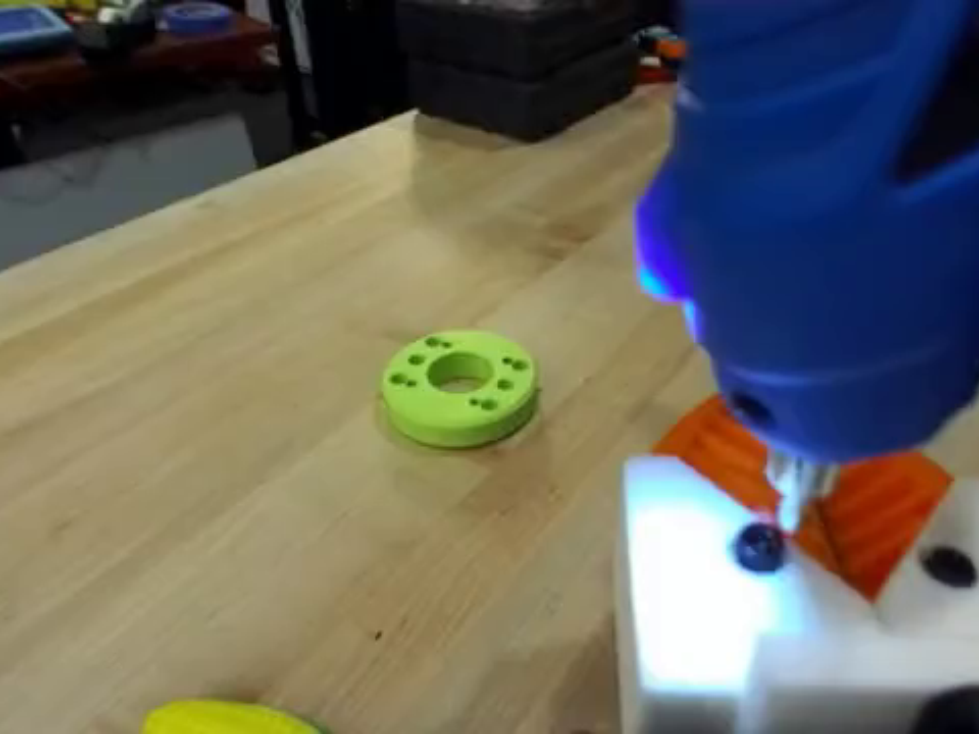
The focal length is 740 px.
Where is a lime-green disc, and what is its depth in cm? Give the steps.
Position in the image: (457, 388)
Edge pixels: (380, 389), (537, 389)
Size in the image = 537 - 380 = 157 px
Physical size ~ 8.8 cm
Distance from the camera = focal length * physical size / size in the image = 740 * 8.8 / 157 = 41.5 cm
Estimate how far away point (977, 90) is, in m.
0.089
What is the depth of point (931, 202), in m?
0.095
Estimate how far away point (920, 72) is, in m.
0.088
